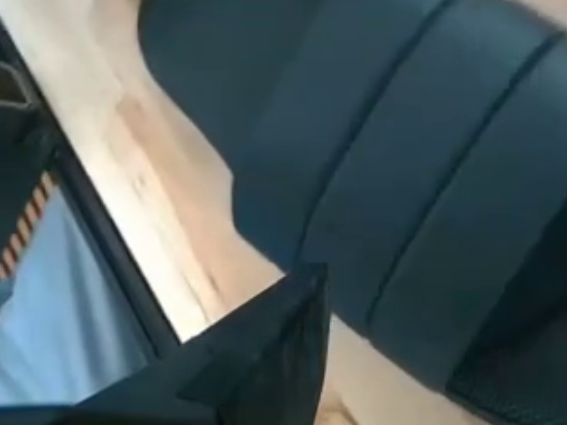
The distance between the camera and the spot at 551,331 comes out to 13.7 cm.
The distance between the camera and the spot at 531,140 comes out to 11.4 cm.
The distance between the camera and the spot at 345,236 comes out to 14.0 cm.
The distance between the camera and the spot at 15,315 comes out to 72.9 cm.
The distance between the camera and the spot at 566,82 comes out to 11.2 cm.
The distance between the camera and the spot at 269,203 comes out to 15.4 cm.
